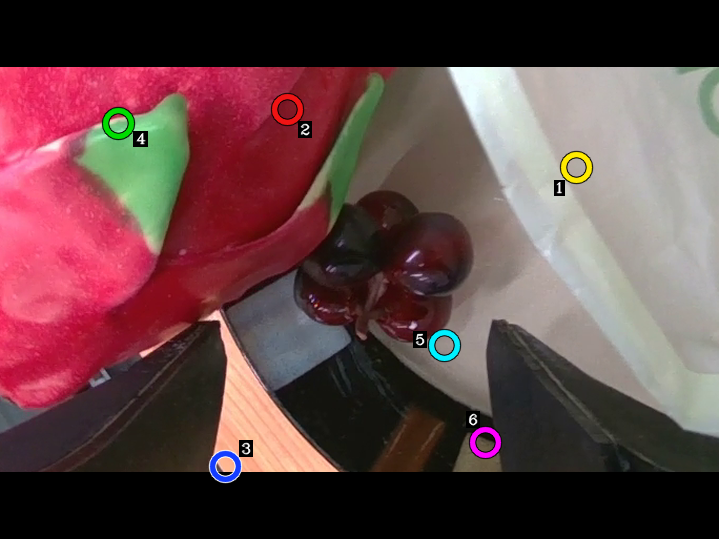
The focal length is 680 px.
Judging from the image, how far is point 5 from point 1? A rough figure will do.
0.06 m
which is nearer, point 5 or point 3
point 5
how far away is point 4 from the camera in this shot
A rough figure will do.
0.10 m
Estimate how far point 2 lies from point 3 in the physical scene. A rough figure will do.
0.16 m
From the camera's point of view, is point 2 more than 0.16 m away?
nope
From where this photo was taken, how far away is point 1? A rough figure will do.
0.15 m
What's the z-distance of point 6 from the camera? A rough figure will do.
0.18 m
